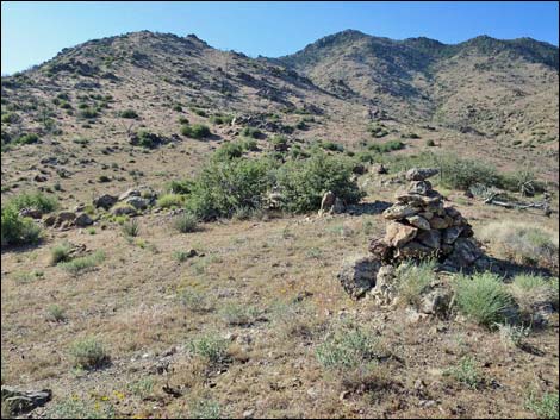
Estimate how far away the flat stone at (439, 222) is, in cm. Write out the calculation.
Edge pixels: (429, 222), (448, 222)
Physical size ≈ 35.0 cm
Size in pixels = 448 - 429 = 19 px
Focal length ≈ 430 px
Depth = focal length × physical size / size in pixels = 430 × 35.0 / 19 = 792.1 cm
